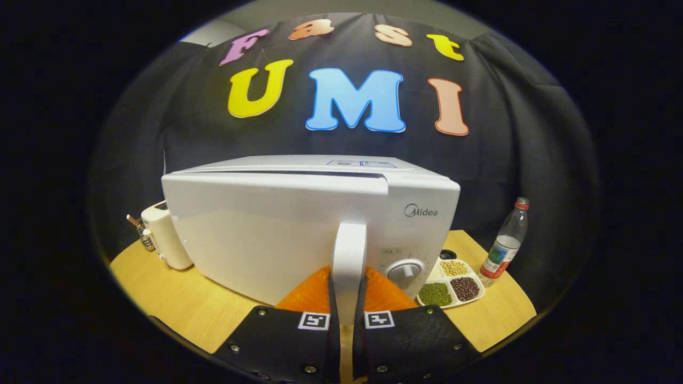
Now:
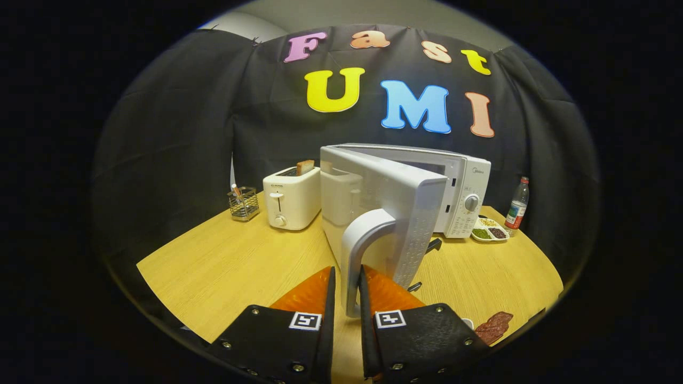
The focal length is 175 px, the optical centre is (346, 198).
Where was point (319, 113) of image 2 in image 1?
[238, 119]
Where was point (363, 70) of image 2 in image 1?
[291, 62]
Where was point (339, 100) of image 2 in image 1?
[258, 101]
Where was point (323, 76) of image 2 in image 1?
[248, 74]
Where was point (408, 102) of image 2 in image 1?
[345, 93]
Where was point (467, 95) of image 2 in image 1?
[431, 82]
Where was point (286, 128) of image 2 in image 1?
[207, 140]
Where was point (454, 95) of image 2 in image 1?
[412, 81]
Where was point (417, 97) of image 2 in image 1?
[357, 86]
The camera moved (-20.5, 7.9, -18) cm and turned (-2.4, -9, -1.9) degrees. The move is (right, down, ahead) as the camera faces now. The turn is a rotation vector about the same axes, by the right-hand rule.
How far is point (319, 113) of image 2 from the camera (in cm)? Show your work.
Same point in image 1: (238, 119)
Lens distortion: too large to triangulate
Depth by eye: about 75.5 cm
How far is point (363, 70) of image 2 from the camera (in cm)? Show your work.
Same point in image 1: (291, 62)
Lens distortion: too large to triangulate
Depth by eye: about 63.6 cm
